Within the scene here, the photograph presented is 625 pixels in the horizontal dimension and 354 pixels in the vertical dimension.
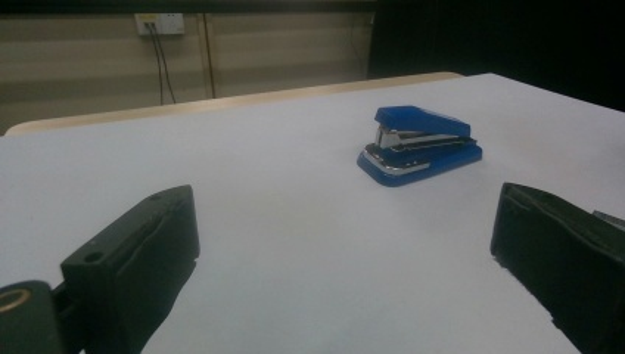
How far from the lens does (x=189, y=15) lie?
129.8 cm

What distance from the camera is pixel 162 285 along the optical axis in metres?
0.07

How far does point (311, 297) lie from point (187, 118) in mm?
287

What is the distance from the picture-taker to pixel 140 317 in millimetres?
64

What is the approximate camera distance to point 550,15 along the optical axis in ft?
2.68

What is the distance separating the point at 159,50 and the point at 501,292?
1.44 meters

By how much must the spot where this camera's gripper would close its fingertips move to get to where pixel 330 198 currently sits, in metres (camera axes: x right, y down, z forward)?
(0.006, 0.010, 0.158)

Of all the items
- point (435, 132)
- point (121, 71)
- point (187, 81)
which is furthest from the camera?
point (187, 81)

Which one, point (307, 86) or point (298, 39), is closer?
point (298, 39)

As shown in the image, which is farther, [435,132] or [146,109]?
[146,109]

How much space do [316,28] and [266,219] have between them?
1.58m

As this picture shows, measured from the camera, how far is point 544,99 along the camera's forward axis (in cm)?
51.7

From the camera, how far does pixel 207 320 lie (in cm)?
17.3

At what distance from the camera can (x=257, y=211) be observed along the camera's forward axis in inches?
9.91

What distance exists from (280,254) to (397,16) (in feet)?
4.52

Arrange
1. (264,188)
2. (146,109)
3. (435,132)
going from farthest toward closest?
(146,109) → (435,132) → (264,188)

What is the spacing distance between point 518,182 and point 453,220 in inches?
4.19

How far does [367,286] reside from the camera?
0.20 meters

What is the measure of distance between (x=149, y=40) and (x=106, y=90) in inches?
10.19

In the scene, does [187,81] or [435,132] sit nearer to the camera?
[435,132]

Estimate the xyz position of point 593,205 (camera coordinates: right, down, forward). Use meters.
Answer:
(0.249, 0.025, 0.282)

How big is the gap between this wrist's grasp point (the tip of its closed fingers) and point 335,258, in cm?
11.2

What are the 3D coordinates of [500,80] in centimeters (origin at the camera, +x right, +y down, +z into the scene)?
(35.2, -18.2, 59.7)

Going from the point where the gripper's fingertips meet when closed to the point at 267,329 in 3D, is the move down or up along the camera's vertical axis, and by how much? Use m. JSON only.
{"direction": "down", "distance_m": 0.074}

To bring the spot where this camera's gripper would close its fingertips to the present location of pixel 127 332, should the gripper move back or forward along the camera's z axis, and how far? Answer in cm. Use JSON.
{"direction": "back", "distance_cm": 5.3}

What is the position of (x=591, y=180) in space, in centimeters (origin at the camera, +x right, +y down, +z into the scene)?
(27.9, 0.3, 31.7)

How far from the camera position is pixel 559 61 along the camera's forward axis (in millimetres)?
813
